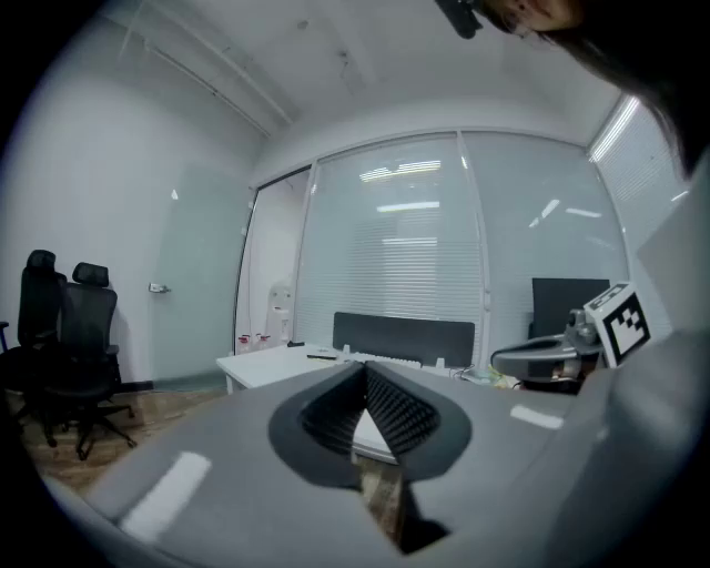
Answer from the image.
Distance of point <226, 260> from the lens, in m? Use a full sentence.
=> The distance from the camera to point <226, 260> is 1.449 m.
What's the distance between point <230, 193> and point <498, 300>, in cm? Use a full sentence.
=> The actual distance between point <230, 193> and point <498, 300> is close to 242.6 cm.
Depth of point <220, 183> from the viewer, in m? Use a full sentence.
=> In this image, the depth of point <220, 183> is roughly 1.307 m.
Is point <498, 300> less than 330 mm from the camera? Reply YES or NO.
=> NO
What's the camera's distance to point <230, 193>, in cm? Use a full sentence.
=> From where the picture was taken, point <230, 193> is about 141.7 cm away.
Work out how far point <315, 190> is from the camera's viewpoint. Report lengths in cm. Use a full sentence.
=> The z-distance from the camera to point <315, 190> is 127.5 cm.
